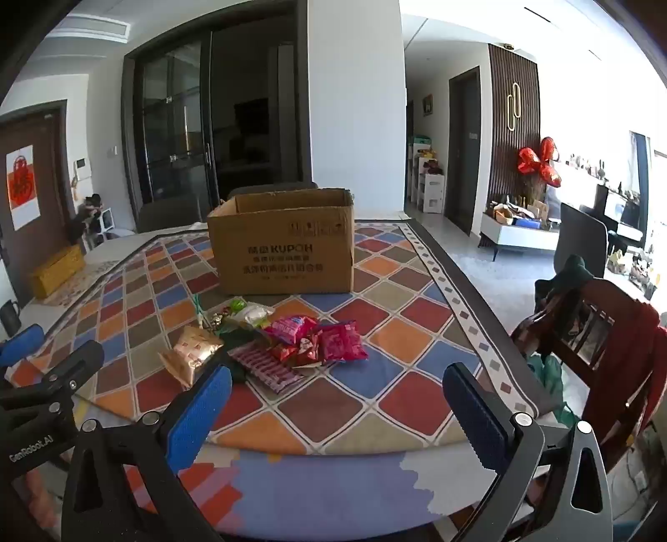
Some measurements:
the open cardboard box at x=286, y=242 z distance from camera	1.2 feet
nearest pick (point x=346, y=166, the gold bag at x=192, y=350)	the gold bag at x=192, y=350
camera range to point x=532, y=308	5.0 feet
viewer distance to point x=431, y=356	1.0 feet
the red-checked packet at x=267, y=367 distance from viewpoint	0.9 feet
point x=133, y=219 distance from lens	5.3 feet
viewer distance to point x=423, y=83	10.5 feet
